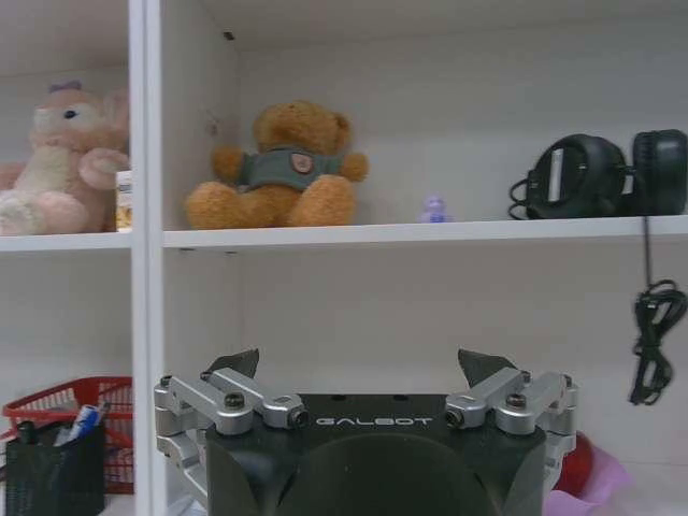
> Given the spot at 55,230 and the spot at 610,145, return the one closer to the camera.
The spot at 610,145.
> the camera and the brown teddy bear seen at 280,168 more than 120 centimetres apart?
No.
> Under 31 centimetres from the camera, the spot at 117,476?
No.
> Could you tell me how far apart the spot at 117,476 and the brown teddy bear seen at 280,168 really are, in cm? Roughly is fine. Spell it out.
Forty-seven centimetres.
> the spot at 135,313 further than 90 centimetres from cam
No.
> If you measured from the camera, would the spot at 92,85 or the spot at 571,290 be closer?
The spot at 571,290.
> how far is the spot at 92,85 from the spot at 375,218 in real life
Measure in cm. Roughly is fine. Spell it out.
Fifty-six centimetres.
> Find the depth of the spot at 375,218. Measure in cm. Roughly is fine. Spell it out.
Sixty-eight centimetres.
